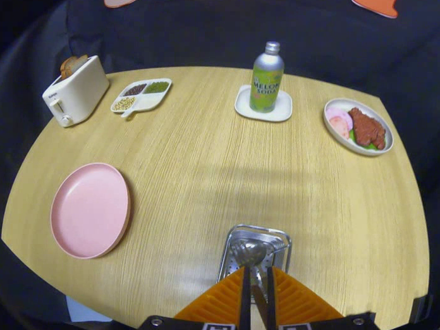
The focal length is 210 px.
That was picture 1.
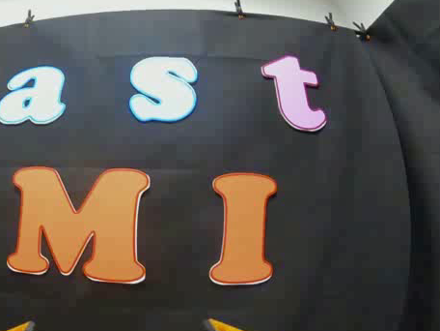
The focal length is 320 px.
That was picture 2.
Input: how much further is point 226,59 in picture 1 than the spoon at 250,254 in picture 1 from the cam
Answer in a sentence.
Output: It's 39 cm deeper.
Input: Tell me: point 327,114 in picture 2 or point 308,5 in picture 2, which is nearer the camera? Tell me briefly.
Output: Should be point 327,114 in picture 2.
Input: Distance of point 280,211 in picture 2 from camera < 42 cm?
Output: nope
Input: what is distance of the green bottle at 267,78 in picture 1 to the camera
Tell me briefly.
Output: Somewhere near 37 cm.
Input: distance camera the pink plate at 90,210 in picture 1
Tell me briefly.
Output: 34 cm, roughly.
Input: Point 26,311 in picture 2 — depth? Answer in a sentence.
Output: It's about 61 cm away.
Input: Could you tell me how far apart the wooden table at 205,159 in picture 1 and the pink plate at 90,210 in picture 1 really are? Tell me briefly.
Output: Looks like 26 cm.
